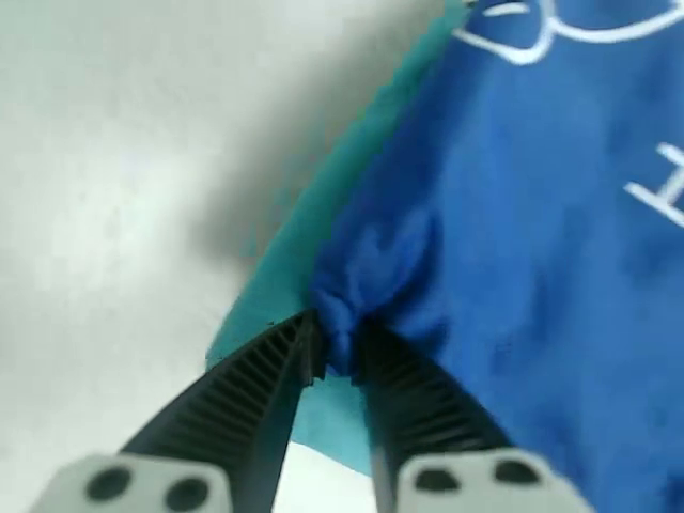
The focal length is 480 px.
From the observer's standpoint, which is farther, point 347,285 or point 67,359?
point 67,359

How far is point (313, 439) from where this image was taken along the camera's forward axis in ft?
0.464

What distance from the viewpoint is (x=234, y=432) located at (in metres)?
0.089

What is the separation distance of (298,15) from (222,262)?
0.092 m

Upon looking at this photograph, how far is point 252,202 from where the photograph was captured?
180 mm

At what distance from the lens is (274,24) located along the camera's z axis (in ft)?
0.543

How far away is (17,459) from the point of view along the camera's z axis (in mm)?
194

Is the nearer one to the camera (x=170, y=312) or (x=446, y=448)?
(x=446, y=448)

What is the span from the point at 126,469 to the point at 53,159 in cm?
13.4

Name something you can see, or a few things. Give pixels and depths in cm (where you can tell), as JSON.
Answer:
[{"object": "blue shirt", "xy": [533, 213]}, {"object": "teal shirt", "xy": [283, 299], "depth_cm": 13.9}]

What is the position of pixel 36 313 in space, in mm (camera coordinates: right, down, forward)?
(-118, 21, 181)

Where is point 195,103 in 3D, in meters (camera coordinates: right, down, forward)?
(-0.055, -0.054, 0.169)

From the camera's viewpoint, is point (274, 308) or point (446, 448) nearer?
point (446, 448)

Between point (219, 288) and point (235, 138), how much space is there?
57mm

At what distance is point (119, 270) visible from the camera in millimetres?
181

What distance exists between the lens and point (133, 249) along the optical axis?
17.9 cm

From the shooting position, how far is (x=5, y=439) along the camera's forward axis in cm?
19.1

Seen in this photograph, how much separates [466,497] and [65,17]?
0.181 m
